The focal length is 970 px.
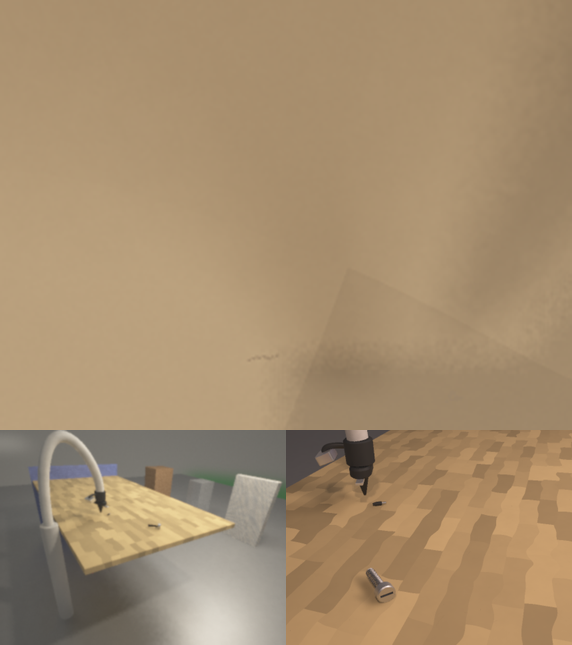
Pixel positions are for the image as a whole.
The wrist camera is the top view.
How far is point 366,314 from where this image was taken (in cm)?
11.7

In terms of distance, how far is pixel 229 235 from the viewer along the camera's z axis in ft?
0.38

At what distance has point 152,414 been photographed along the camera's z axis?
0.12 metres

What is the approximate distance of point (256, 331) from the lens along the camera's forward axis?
119 millimetres

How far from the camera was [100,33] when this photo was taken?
4.23 inches

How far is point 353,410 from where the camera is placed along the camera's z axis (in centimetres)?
12.1
